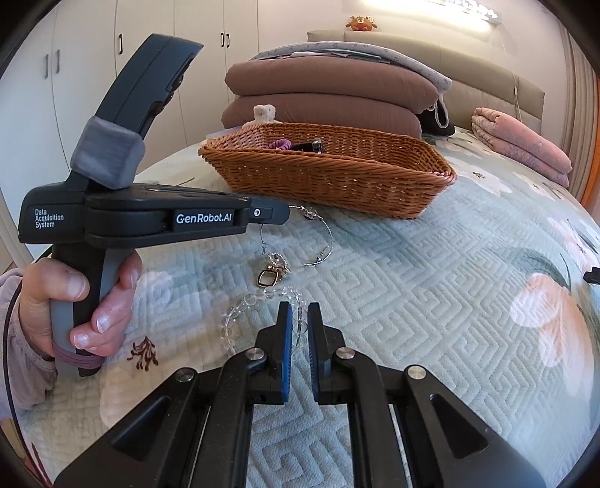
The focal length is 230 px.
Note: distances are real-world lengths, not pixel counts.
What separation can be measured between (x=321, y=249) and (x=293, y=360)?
9.8 centimetres

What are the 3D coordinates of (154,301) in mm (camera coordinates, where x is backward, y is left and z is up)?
(-152, 113, -40)

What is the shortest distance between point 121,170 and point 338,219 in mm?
194

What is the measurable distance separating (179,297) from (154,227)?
0.324 ft

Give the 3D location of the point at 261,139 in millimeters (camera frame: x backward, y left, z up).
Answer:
(-354, 64, 186)

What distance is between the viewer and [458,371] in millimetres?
104

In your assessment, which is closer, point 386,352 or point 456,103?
point 386,352

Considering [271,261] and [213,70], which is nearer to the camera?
[271,261]

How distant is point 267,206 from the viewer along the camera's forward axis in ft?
0.531

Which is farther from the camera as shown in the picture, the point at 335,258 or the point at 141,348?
the point at 335,258

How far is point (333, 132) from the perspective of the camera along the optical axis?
331 millimetres

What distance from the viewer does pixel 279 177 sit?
232 mm

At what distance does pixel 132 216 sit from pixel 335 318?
0.127 meters

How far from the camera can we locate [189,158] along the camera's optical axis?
438 millimetres

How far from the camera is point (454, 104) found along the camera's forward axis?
3.449ft

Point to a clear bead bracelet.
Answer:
(240, 312)

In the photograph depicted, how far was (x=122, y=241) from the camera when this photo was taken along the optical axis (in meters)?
0.069

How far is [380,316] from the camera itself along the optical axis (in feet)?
0.468
